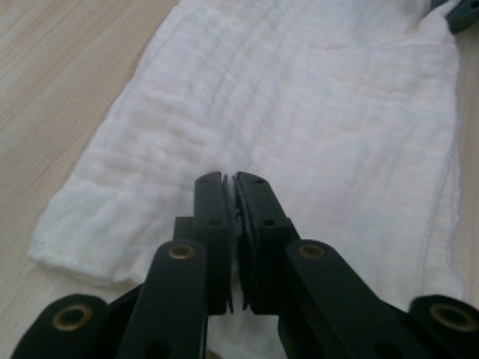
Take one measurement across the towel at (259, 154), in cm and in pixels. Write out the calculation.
Real size ≈ 15.0 cm
Edges: (84, 154), (457, 154)
Size in pixels = 457 - 84 = 373 px
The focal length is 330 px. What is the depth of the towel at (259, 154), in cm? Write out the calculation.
Depth = focal length * real size / size in pixels = 330 * 15.0 / 373 = 13.3 cm
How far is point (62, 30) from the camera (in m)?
0.146
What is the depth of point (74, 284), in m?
0.100
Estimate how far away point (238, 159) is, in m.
0.106
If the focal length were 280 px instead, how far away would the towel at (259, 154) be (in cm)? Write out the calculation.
Depth = focal length * real size / size in pixels = 280 * 15.0 / 373 = 11.3 cm
